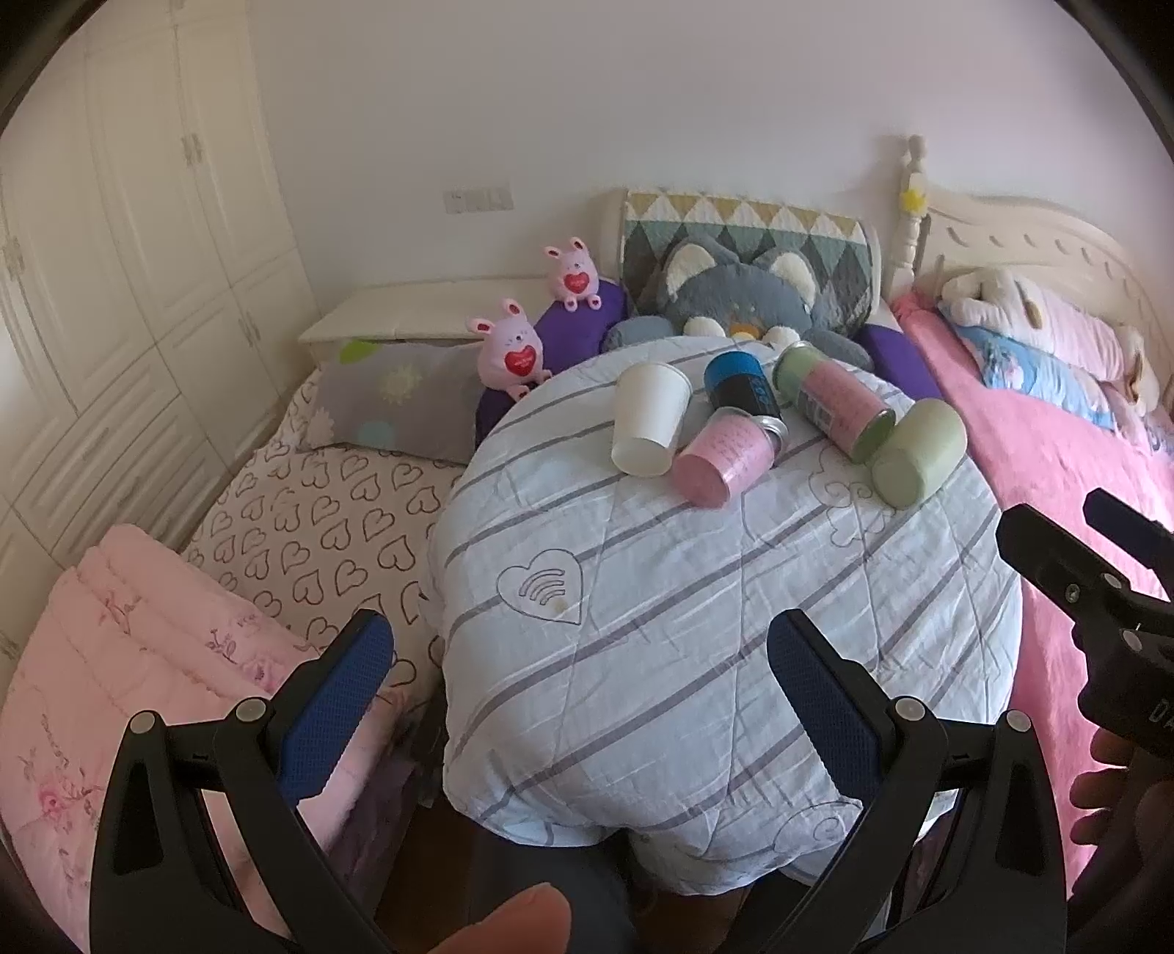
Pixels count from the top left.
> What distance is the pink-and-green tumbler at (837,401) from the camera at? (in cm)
37.8 cm
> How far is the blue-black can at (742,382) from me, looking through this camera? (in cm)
39.0 cm
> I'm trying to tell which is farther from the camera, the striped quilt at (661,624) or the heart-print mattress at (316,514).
The heart-print mattress
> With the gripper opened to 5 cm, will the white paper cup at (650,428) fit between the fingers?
No
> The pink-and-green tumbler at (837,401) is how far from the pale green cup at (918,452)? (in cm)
9.7 cm
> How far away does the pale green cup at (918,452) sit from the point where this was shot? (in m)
0.313 m
